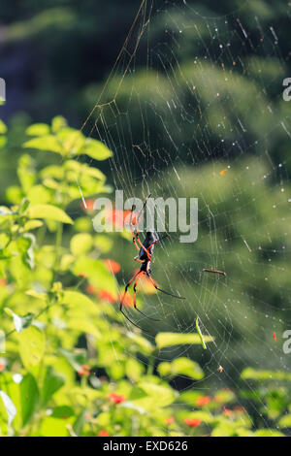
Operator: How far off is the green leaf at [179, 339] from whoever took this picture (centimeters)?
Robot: ~80.1 cm.
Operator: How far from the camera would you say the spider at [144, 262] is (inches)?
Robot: ~29.0 in.
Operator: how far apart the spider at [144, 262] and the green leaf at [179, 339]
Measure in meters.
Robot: ~0.107 m.
